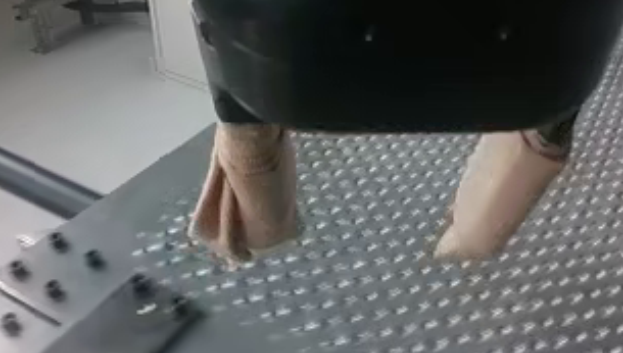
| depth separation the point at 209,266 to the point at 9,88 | 1.49 m |
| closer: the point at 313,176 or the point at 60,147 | The point at 313,176 |
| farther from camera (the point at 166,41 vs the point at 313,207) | The point at 166,41 |
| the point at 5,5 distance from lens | 2.37 m |
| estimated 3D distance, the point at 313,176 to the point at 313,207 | 0.04 m |
